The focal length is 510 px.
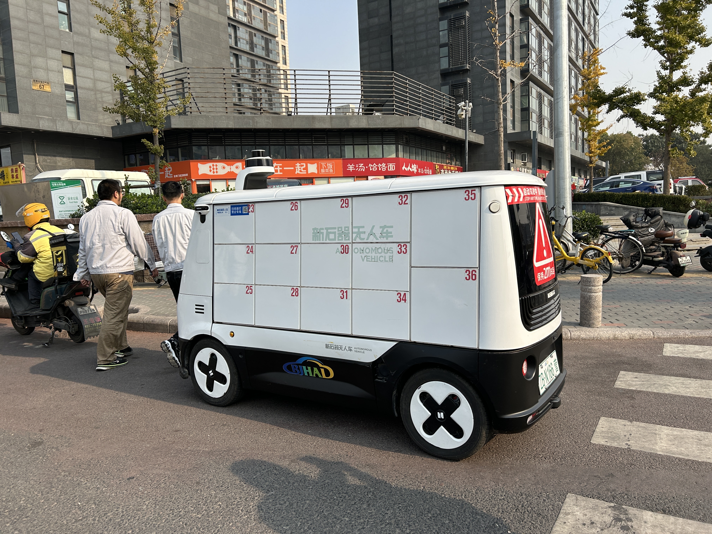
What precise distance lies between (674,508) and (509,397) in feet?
3.28

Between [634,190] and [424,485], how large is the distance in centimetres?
3073

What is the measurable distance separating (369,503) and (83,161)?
1268 inches

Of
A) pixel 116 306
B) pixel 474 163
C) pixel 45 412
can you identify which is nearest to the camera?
pixel 45 412

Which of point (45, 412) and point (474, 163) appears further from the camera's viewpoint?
point (474, 163)

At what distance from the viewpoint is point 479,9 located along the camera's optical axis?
37.0 metres

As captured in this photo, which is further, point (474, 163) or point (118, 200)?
point (474, 163)

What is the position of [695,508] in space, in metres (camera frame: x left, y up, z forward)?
(-1.81, -1.29, 2.74)

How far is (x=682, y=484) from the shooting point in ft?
9.81

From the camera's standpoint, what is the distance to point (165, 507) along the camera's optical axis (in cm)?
293

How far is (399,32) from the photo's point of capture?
4078cm

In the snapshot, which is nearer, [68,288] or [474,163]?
[68,288]

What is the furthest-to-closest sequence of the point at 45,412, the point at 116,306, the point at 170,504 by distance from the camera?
the point at 116,306, the point at 45,412, the point at 170,504

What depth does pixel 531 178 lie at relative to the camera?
11.2ft

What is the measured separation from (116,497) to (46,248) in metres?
5.05

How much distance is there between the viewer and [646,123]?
67.7 ft

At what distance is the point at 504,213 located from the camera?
313 centimetres

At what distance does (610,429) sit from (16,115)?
1217 inches

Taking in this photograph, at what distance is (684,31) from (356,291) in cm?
2257

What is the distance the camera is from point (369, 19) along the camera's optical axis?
43.9m

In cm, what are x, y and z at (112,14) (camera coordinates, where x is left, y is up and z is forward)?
(964, 1002, 2036)

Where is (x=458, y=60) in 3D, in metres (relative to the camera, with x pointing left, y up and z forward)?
(-7.58, 15.27, 38.06)

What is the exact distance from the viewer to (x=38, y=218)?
6984 mm
